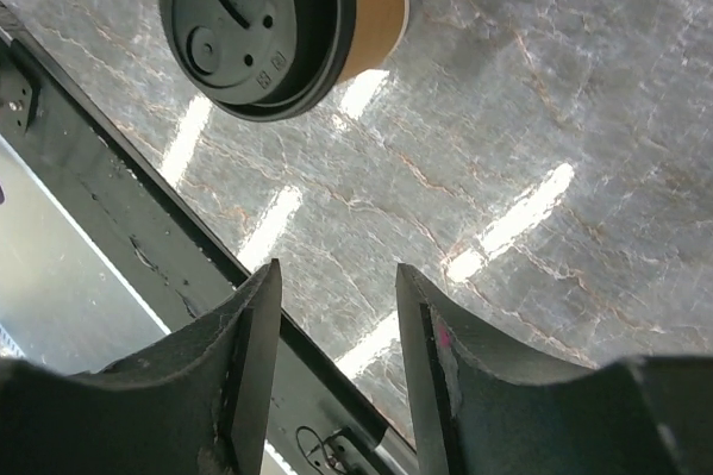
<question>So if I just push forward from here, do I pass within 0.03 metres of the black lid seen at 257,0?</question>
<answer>no</answer>
